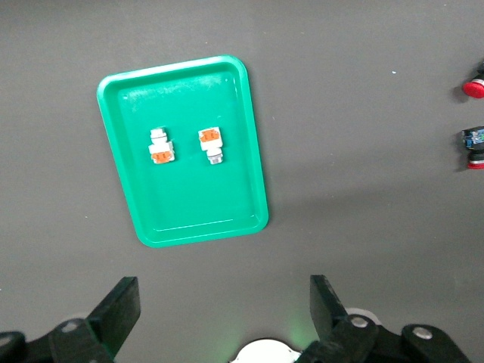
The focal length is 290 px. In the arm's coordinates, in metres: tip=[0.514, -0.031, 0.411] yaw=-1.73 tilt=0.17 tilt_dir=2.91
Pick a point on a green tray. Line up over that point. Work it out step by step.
Green tray: at (187, 200)
Spot straight below the gripper: (241, 162)
Error right in the image ≈ -0.110 m
Error up in the image ≈ -0.073 m
Image right, in the arm's axes = (cos(yaw), sin(yaw)) = (cos(-1.73), sin(-1.73)) = (-0.159, -0.987)
Image up, in the arm's axes = (-sin(yaw), cos(yaw)) = (0.987, -0.159)
Move = error right · image right + error up · image up = -0.110 · (-0.159, -0.987) + (-0.073) · (0.987, -0.159) = (-0.055, 0.120) m
New position = tip + move = (0.514, -0.031) + (-0.055, 0.120) = (0.459, 0.089) m
Length of the move = √((-0.055)² + 0.120²) = 0.132 m
Lined up before the move (within 0.02 m)? 0.132 ≥ 0.02, so no
